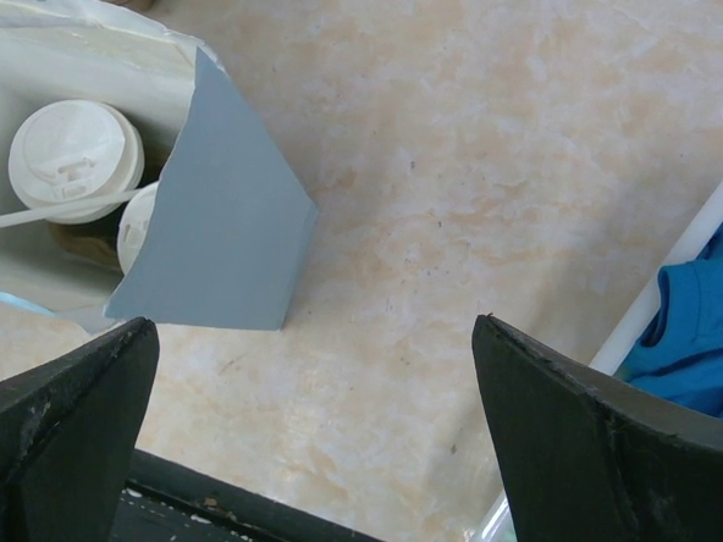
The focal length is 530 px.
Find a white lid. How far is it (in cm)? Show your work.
Position in the image: (75, 158)
Edges: (9, 163), (138, 136)
Size in the image = √((138 − 9)² + (163 − 136)²) = 132 px
Real size ≈ 8.8 cm
Distance = focal length × real size / size in the image = 530 × 8.8 / 132 = 35.3 cm
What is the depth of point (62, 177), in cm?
35.1
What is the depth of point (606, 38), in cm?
44.4
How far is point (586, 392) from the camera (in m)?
0.089
